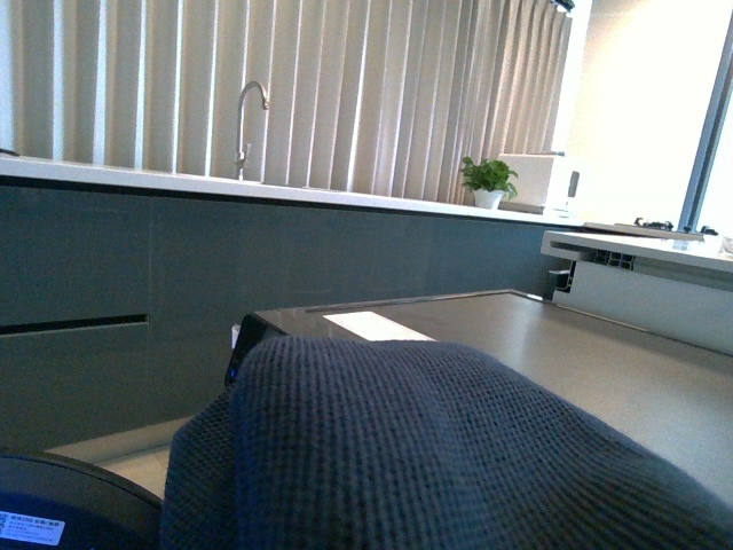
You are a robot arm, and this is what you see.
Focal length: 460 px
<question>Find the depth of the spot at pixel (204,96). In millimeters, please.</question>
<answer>1793mm.</answer>
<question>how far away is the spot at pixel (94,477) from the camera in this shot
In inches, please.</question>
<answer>16.4in.</answer>
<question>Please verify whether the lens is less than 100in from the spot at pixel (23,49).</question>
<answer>Yes.</answer>
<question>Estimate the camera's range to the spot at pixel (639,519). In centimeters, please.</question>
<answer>6.3cm.</answer>
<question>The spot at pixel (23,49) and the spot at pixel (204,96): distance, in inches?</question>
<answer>22.6in.</answer>
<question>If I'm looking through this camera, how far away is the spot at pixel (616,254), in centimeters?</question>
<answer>73.1cm.</answer>
